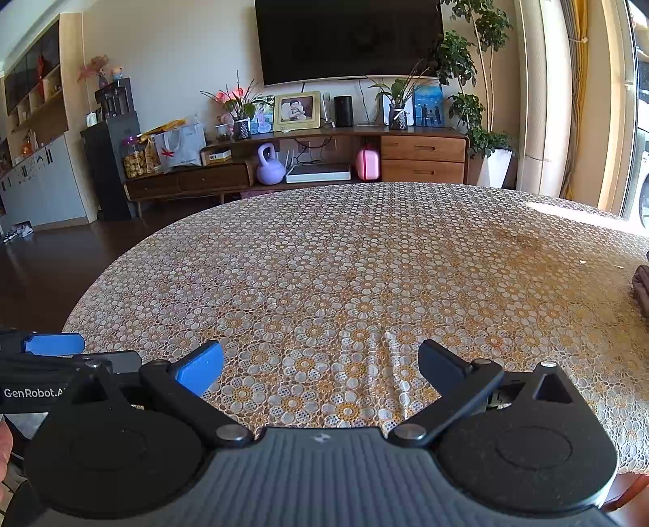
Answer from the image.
### Which has more distance from the camera: the surface at (222, 19) or the surface at (224, 271)?
surface at (222, 19)

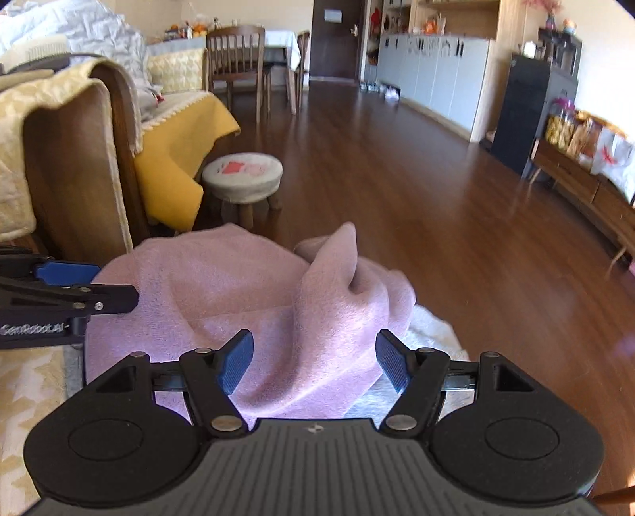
### Which has more distance from the camera: the surface at (342, 58) or the surface at (431, 122)?
surface at (342, 58)

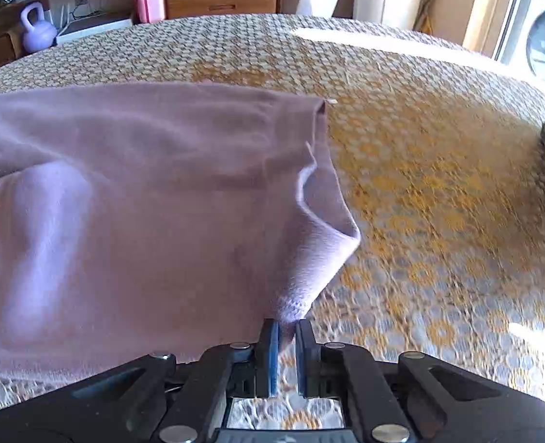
### Which has more distance from the camera: the surface at (68, 33) or the surface at (377, 428)?
surface at (68, 33)

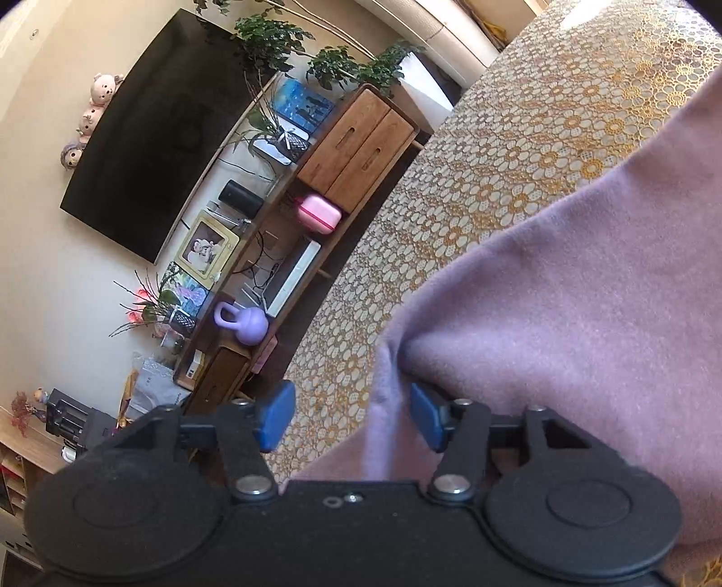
### Which has more distance from the camera: the surface at (577, 434) or the surface at (272, 82)?
surface at (272, 82)

